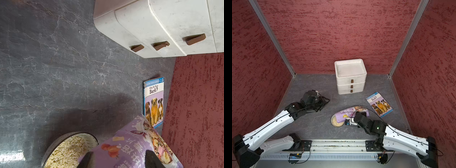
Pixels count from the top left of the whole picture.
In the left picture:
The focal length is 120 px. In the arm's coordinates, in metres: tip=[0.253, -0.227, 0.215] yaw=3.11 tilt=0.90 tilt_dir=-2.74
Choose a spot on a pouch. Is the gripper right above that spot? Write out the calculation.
Pouch: pixel (122, 160)
Where the gripper would land: (38, 107)
Offset right in the image: about 0.084 m
Offset up in the image: about -0.082 m
Image right, in the arm's axes = (cos(yaw), sin(yaw)) = (cos(3.11), sin(3.11)) = (-1.000, 0.032)
Image up, in the arm's axes = (-sin(yaw), cos(yaw)) = (-0.032, -1.000)
Move = offset right * image right + offset up * image up = 0.084 * (-1.000, 0.032) + (-0.082) * (-0.032, -1.000) = (-0.081, 0.085) m
Target = tip + move = (0.253, -0.227) + (-0.081, 0.085) = (0.172, -0.142) m
Length of the move = sqrt((-0.081)^2 + 0.085^2) = 0.117 m
Lined up (within 0.02 m)? 0.117 >= 0.02, so no
